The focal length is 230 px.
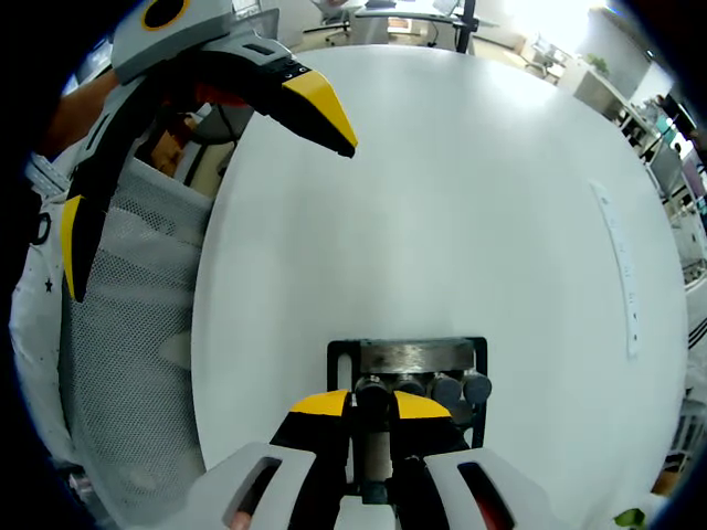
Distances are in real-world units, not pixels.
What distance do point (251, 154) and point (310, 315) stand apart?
23.4 centimetres

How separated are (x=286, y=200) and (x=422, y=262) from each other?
15.4 centimetres

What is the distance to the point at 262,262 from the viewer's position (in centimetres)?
21.3

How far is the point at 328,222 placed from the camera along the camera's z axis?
220mm

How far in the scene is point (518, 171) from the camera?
0.233 metres

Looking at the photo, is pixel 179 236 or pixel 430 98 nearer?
pixel 179 236

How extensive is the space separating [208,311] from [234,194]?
0.141 meters

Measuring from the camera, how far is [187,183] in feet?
3.576

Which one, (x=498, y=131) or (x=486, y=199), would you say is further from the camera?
(x=498, y=131)

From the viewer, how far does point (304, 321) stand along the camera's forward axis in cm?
19.7

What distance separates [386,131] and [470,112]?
0.154 metres

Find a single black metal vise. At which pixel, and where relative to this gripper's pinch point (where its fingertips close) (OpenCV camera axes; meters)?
(408,356), offset (0.024, -0.013, 0.020)

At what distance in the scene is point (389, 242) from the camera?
0.696 feet

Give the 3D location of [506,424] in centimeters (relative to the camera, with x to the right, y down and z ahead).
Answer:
(13.5, 13.7, 16.3)

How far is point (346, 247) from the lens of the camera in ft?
0.697

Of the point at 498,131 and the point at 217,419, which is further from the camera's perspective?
the point at 498,131

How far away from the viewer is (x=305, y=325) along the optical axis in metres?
0.196

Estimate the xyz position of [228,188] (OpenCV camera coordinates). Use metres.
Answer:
(-0.172, -0.117, 0.241)
